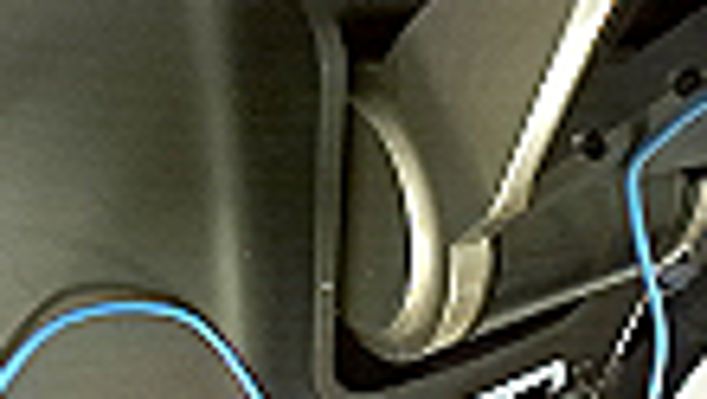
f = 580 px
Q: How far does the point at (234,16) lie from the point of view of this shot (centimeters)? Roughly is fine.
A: It's 22cm away.
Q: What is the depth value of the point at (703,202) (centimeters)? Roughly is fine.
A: About 27cm.
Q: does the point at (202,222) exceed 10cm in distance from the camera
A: Yep
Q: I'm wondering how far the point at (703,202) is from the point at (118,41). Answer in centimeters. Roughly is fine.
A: Roughly 26cm in a straight line.
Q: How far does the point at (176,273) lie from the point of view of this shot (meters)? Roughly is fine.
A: It's 0.24m away.
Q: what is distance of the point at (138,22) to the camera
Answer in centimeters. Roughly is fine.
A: Maybe 22cm.
